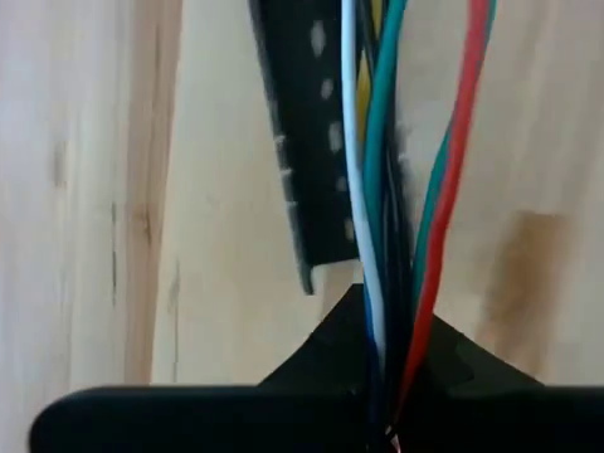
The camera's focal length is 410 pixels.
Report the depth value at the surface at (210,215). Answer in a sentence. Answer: The camera sees the surface at (210,215) at a depth of 234mm.
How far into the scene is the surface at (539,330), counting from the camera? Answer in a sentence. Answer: The surface at (539,330) is at a depth of 241mm.
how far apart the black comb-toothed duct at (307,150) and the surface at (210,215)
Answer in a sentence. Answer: Going straight from the black comb-toothed duct at (307,150) to the surface at (210,215) covers 66mm.
